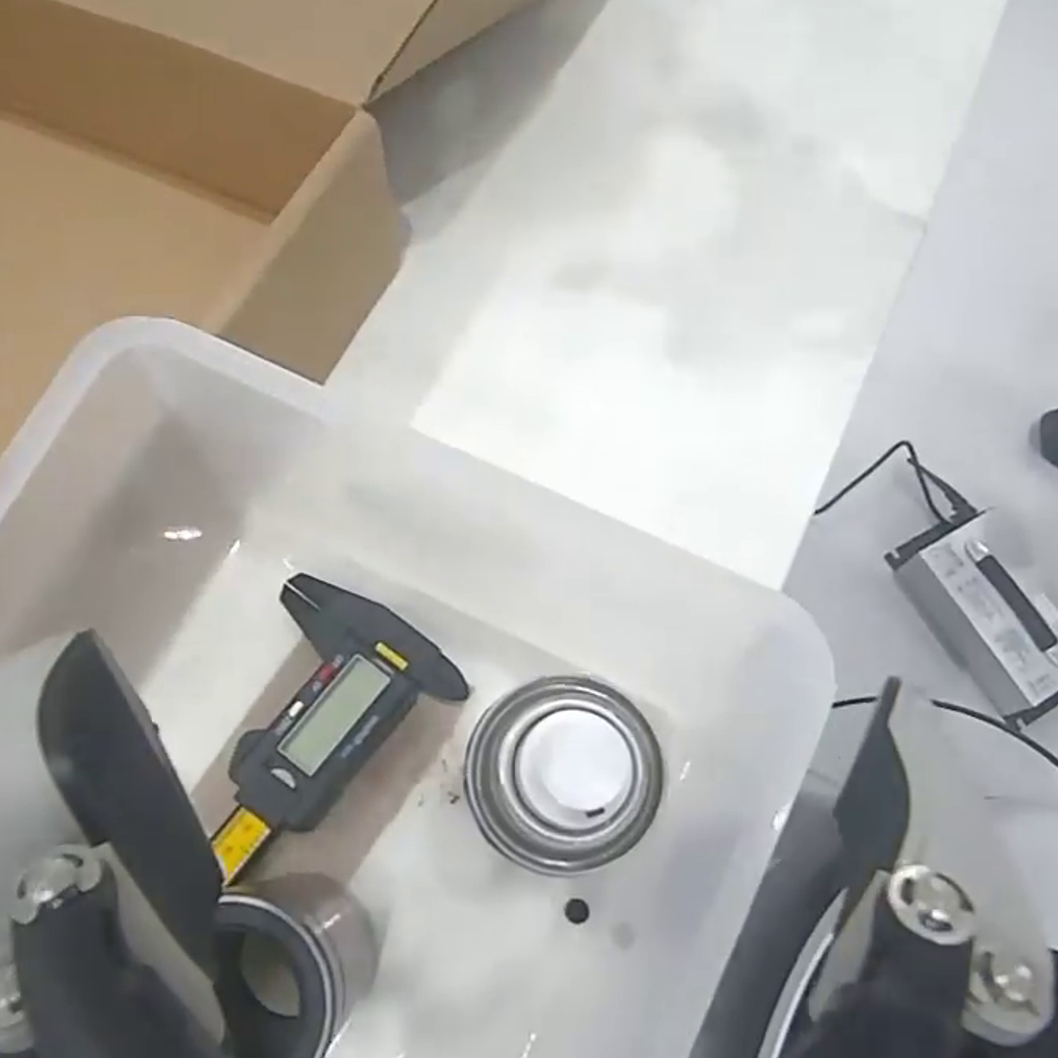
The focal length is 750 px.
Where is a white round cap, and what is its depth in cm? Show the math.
Pixel: (573, 766)
Endpoints: (532, 727), (616, 811)
Apparent span = √((616 − 532)² + (811 − 727)²) = 119 px
Physical span ≈ 3.6 cm
Depth = focal length × physical span / apparent span = 750 × 3.6 / 119 = 22.7 cm
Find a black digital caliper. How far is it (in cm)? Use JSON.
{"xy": [288, 772], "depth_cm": 23.5}
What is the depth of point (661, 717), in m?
0.26
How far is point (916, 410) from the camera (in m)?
1.09
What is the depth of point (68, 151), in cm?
31.7
